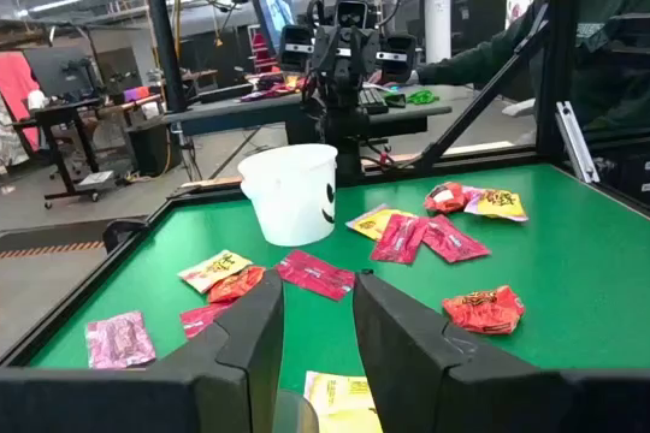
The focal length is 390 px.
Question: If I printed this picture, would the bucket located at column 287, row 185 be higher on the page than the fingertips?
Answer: Yes.

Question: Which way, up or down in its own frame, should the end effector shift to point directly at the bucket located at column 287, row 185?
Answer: down

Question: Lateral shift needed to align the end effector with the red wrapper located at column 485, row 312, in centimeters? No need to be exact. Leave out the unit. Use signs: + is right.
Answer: 17

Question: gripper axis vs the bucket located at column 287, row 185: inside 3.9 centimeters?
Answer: No.

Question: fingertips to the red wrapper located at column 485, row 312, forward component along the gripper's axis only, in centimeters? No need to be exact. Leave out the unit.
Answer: 20

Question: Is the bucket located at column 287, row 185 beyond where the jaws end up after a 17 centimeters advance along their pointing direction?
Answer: Yes.

